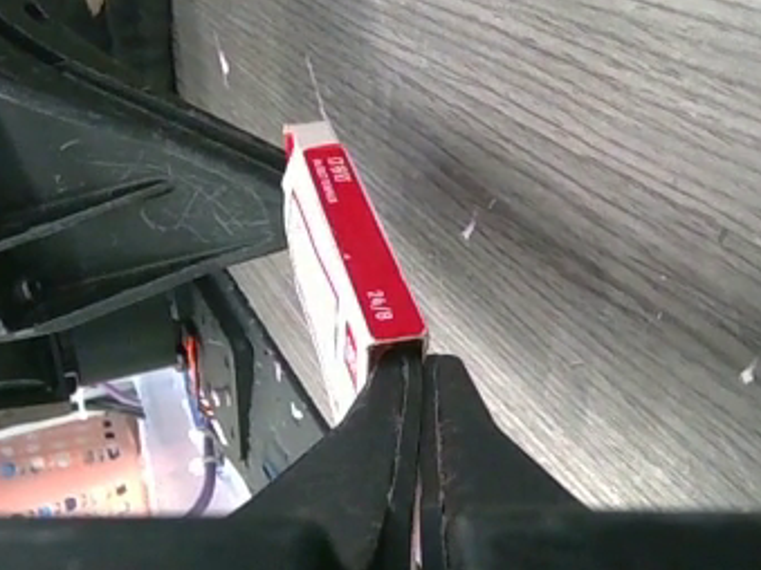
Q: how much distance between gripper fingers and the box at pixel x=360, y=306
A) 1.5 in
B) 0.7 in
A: B
